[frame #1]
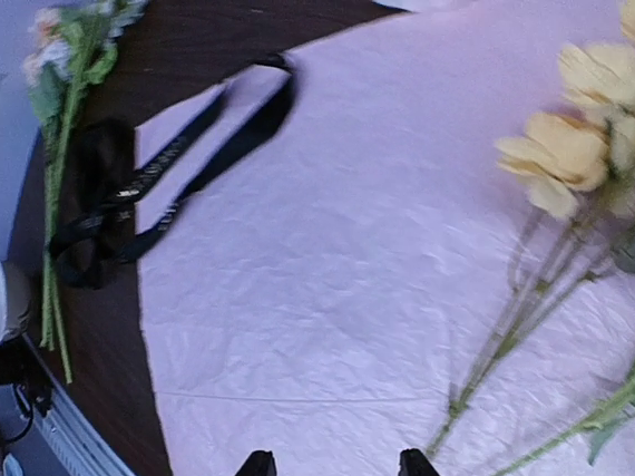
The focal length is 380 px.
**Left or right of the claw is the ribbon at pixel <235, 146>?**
Left.

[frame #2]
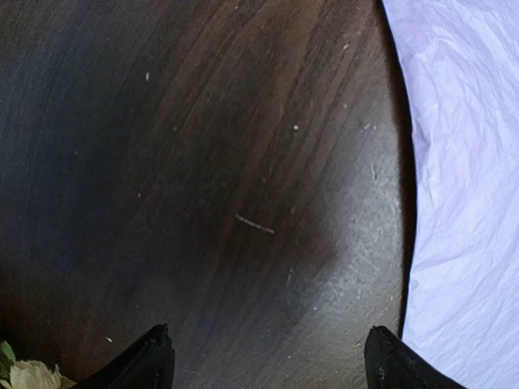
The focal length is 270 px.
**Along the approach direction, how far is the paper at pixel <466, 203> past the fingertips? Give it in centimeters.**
Approximately 4.0 cm.

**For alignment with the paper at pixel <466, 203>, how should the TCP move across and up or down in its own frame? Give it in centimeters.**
Right 9.9 cm, up 4.1 cm.

